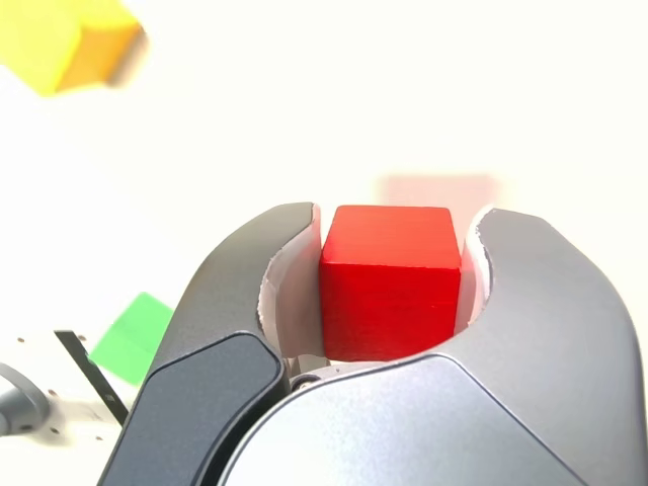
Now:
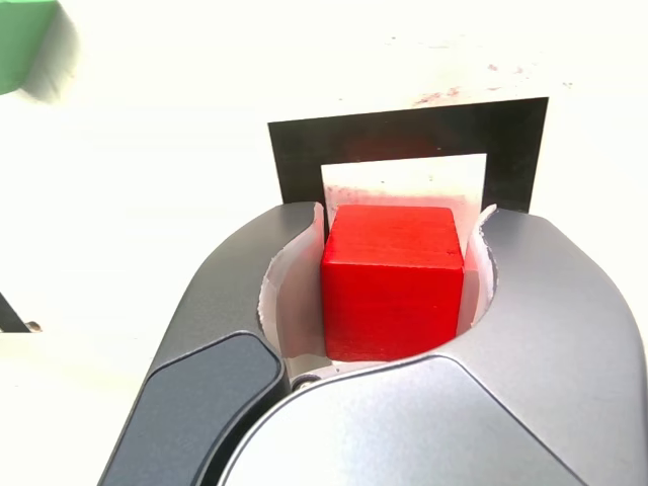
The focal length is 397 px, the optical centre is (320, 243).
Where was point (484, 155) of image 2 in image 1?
hidden
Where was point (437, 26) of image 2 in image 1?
hidden
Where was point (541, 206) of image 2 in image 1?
hidden
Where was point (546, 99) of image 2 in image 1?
hidden
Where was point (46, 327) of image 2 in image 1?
hidden
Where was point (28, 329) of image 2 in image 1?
hidden
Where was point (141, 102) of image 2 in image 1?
hidden
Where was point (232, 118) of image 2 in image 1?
hidden
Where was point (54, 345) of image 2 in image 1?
hidden
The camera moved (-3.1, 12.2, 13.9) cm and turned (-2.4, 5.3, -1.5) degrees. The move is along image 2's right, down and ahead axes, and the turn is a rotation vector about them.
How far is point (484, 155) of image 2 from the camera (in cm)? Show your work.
In image 1: hidden, so can't triangulate
Estimated depth ~ 14.5 cm
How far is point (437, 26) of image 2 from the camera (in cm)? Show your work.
In image 1: hidden, so can't triangulate
Estimated depth ~ 12.4 cm
